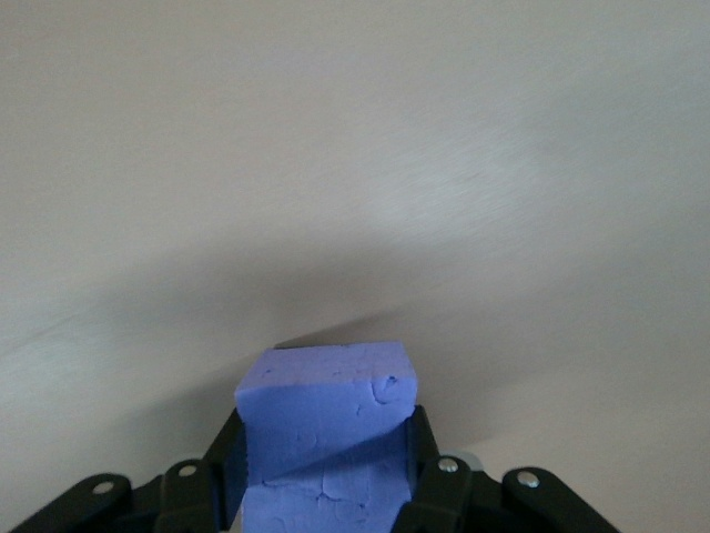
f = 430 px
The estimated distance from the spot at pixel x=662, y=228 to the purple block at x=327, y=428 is 6.8 inches.
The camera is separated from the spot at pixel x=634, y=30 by 7.4 inches.
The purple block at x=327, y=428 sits 5.5 inches from the camera.
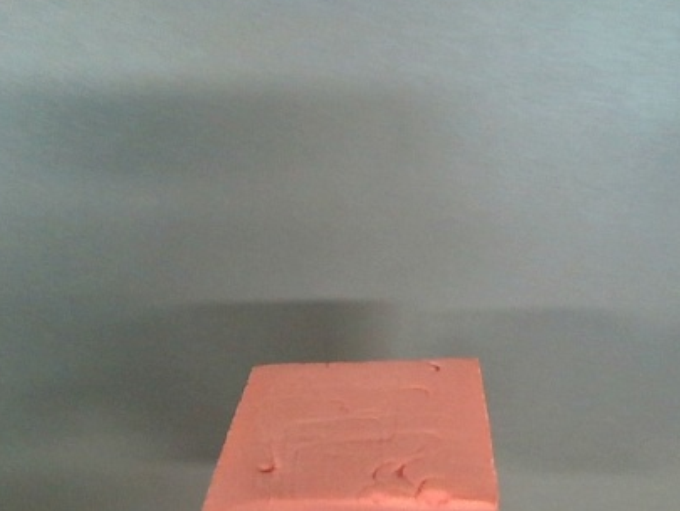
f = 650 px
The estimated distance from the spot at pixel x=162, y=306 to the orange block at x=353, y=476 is 6.2 inches.
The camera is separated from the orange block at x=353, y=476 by 5.0 inches.
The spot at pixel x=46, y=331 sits 10.7 inches from the camera.
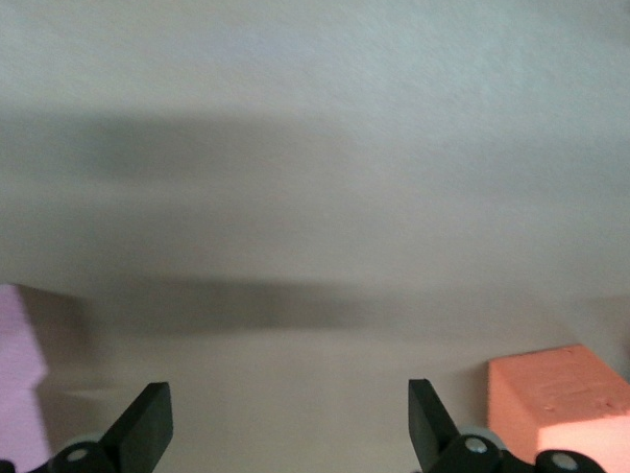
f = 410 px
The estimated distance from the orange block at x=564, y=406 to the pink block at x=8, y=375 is 11.6 inches.
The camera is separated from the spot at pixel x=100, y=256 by 8.7 inches.
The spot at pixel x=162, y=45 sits 7.6 inches from the camera.
